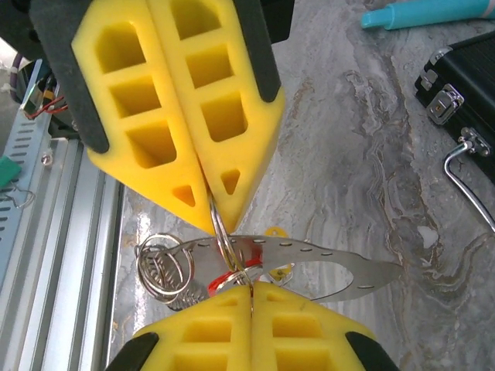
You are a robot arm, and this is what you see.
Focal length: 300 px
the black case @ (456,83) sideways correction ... 21.0 cm right
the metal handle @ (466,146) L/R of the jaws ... right
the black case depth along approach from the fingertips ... 24.6 cm
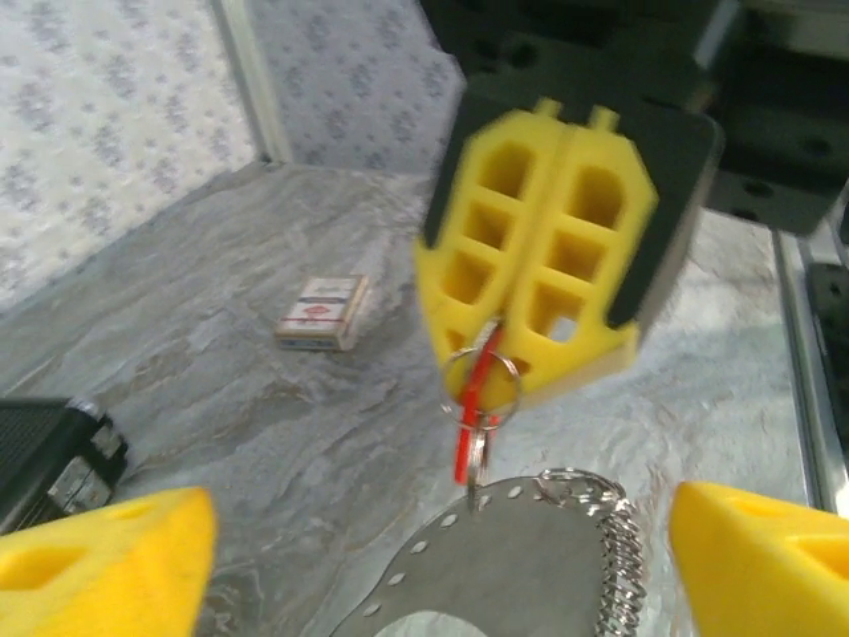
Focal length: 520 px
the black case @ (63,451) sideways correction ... 22.0 cm left
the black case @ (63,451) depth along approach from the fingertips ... 16.9 cm
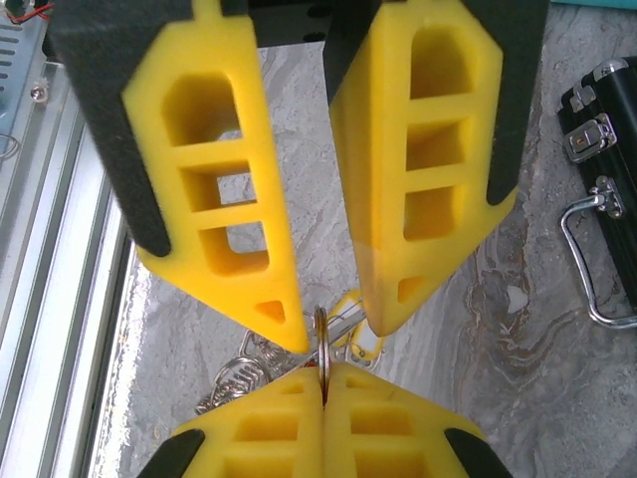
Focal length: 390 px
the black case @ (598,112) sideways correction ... 21.9 cm right
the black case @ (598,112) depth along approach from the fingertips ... 24.6 cm
